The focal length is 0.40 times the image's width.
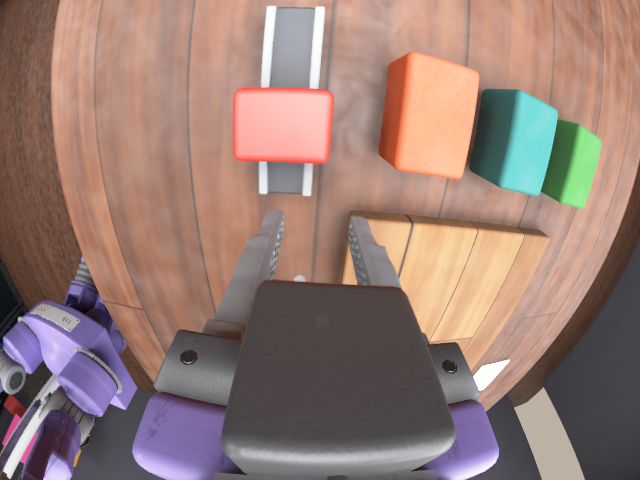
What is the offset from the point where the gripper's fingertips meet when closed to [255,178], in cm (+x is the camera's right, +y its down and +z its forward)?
(-5.9, -4.8, 6.6)

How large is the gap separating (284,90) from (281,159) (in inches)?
1.77

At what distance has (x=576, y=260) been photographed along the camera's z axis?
296 mm

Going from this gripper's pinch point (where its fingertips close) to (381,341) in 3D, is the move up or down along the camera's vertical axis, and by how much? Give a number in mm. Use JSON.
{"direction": "down", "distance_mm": 27}

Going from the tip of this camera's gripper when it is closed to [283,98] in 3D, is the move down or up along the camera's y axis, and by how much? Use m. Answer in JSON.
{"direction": "up", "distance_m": 0.076}

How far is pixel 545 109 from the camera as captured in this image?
139 millimetres

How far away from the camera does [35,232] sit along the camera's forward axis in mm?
1138

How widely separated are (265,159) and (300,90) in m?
0.05

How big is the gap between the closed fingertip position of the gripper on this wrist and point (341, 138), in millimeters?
97

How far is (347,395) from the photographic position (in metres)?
0.03

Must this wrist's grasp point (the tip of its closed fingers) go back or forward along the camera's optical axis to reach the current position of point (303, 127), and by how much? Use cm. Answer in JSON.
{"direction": "back", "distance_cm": 2.0}

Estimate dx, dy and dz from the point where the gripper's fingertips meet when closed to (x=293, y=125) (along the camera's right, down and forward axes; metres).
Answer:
(-0.014, -0.061, -0.021)

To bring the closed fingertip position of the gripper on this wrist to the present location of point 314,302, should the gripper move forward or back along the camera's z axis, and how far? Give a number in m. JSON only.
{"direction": "back", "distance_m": 0.123}

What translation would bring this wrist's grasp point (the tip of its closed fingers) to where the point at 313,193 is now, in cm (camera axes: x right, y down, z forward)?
(-0.4, -3.4, 7.5)

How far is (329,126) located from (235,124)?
0.197 feet

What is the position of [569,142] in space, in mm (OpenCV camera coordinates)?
(257, -100, 160)

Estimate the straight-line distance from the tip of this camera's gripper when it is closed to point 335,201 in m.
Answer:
0.09

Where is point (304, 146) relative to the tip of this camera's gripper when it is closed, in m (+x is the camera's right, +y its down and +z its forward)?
(-0.008, -0.049, -0.014)

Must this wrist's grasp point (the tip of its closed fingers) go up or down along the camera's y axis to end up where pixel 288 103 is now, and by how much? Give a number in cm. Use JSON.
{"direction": "up", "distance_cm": 7.3}

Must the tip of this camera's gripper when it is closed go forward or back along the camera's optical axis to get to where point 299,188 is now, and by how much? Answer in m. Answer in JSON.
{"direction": "forward", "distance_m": 0.044}
